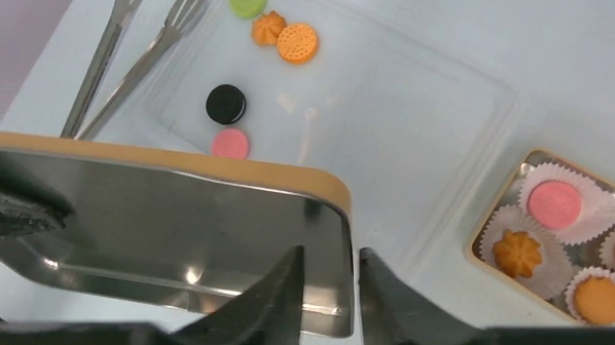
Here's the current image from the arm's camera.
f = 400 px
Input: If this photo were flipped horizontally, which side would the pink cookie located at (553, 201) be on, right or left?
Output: left
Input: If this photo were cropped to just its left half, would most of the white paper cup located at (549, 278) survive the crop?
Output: no
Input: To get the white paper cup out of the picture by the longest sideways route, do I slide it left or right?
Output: left
